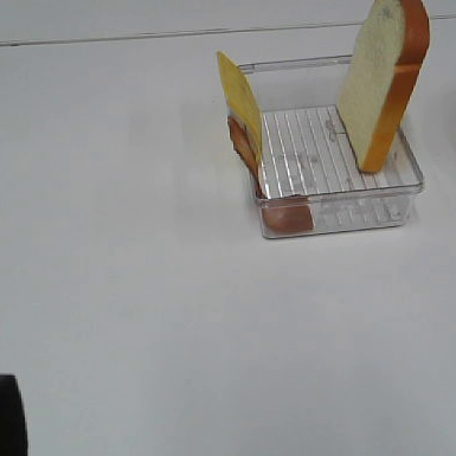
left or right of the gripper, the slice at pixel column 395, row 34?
right
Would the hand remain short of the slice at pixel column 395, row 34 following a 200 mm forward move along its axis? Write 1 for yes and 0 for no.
1
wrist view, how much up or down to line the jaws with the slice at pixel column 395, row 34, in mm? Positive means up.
+72
